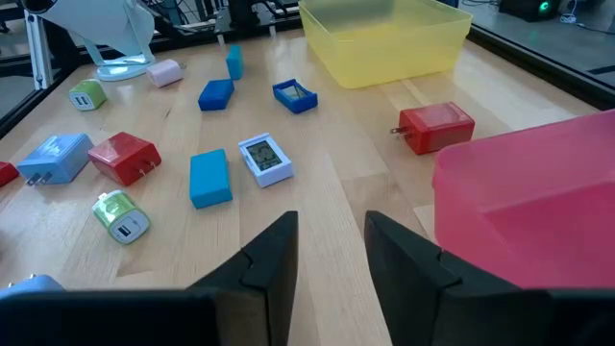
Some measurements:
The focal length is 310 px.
Query: To crop the red block at pixel (125, 157) out of this picture while leaving the red plug adapter at pixel (436, 125) in, which edge, left or right, should the crop come from?
A) left B) right
Result: A)
Query: If the column index for the red block at pixel (125, 157) were accidentally copied from the red plug adapter at pixel (436, 125), would it be too small or too large, with columns numbered left to right?
A) too small B) too large
Result: B)
